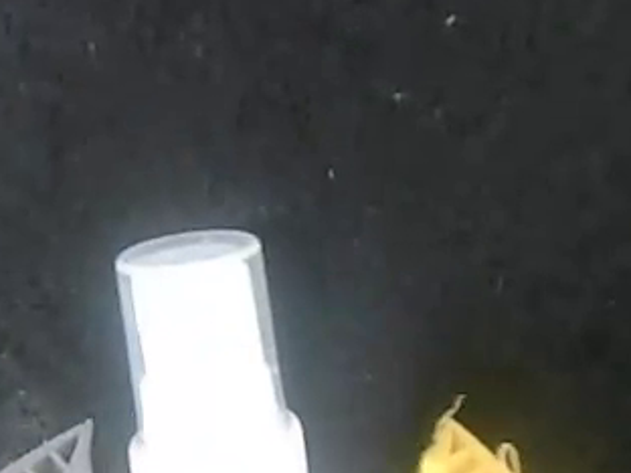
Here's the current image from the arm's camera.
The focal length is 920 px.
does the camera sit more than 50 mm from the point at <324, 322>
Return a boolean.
True
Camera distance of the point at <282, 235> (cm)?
~12.7 cm
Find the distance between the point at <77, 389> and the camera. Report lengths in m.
~0.130 m
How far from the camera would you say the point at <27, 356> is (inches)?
~5.0 in
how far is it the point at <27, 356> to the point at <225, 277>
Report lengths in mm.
~38 mm
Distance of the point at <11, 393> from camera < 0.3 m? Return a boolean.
True
